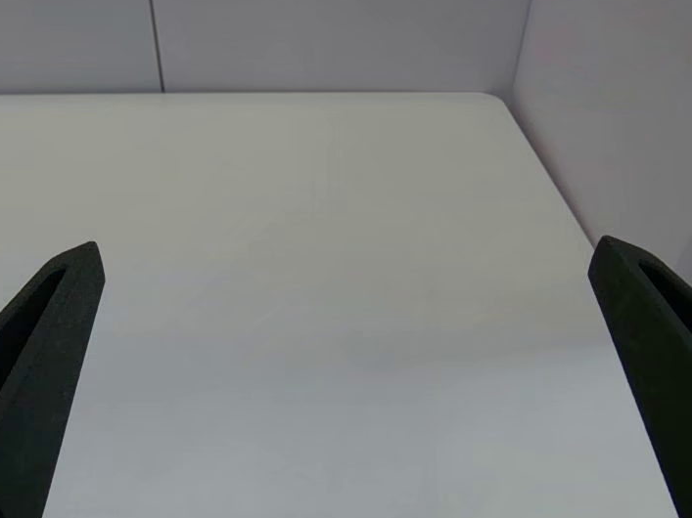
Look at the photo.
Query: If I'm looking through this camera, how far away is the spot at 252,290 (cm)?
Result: 41.3 cm
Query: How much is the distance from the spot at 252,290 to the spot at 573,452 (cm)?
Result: 21.1 cm
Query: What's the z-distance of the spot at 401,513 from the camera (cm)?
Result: 28.9 cm
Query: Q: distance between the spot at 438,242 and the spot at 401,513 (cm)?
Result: 22.4 cm
